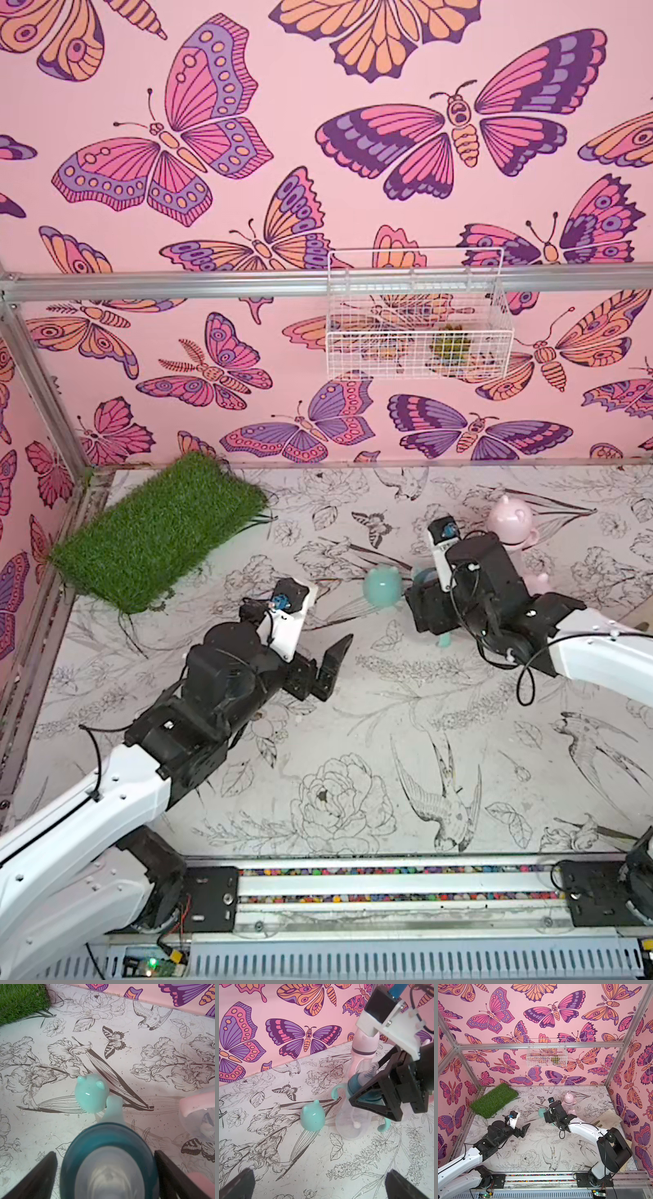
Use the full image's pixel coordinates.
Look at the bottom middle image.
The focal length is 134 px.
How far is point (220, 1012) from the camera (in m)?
0.392
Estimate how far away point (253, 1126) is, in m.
0.356
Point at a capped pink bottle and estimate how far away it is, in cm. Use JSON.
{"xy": [363, 1045], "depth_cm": 34.3}
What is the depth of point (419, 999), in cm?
56.1
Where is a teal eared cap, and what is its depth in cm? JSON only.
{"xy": [312, 1117], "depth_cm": 32.6}
